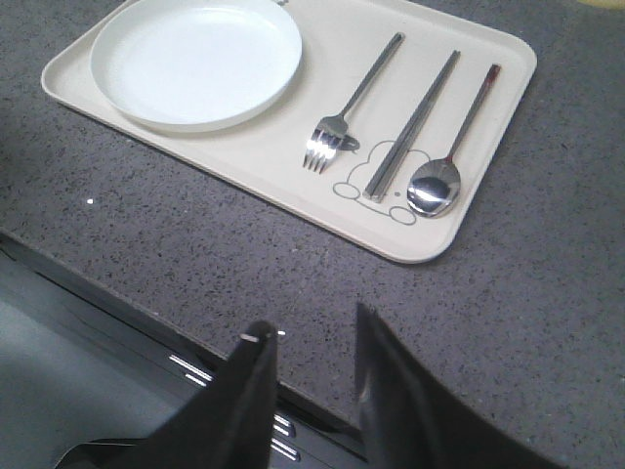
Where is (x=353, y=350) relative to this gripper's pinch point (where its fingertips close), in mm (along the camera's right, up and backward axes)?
(24, -48, -187)

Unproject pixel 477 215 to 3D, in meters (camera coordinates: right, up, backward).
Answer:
(0.124, 0.006, -0.358)

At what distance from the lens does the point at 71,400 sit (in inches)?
41.45

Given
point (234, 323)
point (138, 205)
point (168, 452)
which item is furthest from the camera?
point (138, 205)

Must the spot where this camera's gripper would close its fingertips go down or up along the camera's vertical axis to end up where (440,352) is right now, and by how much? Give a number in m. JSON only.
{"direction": "down", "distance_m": 0.049}

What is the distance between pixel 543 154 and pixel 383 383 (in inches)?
14.17

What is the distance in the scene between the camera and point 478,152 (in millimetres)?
388

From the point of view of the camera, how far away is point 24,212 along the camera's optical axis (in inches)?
14.11

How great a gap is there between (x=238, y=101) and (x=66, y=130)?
0.471 feet

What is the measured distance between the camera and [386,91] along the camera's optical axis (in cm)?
42.7

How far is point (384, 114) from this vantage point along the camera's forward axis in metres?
0.412

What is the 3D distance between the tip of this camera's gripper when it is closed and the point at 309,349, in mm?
194

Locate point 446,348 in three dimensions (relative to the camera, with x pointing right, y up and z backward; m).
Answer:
(0.087, -0.079, -0.304)

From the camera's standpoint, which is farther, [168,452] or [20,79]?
[20,79]

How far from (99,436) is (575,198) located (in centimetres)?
102.2

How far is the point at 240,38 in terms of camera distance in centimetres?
45.9

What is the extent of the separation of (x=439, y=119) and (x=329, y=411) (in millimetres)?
255

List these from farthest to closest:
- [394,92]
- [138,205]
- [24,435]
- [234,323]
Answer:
[24,435]
[394,92]
[138,205]
[234,323]

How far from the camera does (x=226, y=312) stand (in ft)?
1.041

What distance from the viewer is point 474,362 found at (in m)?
0.299

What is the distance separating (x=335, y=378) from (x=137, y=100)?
0.939ft

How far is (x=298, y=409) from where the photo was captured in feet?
0.992

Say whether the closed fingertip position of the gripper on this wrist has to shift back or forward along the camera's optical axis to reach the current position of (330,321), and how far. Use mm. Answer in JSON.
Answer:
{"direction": "forward", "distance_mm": 197}

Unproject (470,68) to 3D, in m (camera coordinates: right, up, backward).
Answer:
(0.147, 0.141, -0.442)

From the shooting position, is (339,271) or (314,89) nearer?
(339,271)

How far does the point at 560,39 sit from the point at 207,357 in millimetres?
434
